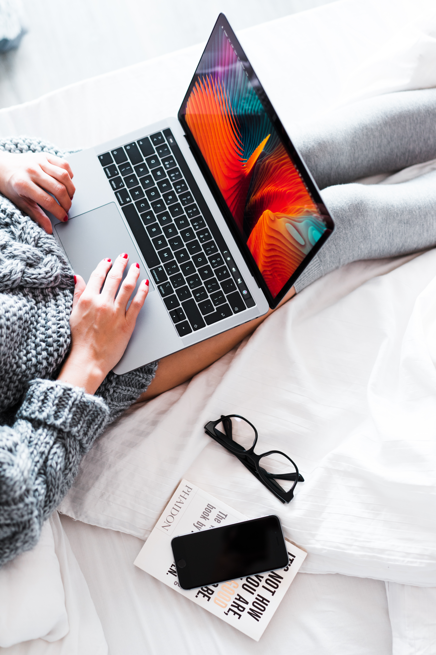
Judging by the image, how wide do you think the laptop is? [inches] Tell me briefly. Somewhere near 13.0 inches.
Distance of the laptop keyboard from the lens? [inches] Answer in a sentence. The camera is 29.0 inches from the laptop keyboard.
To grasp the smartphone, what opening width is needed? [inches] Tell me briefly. 2.6 inches, roughly.
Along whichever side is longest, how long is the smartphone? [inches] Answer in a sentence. I'd say 5.5 inches.
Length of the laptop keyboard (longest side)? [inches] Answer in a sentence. It's about 9.9 inches long.
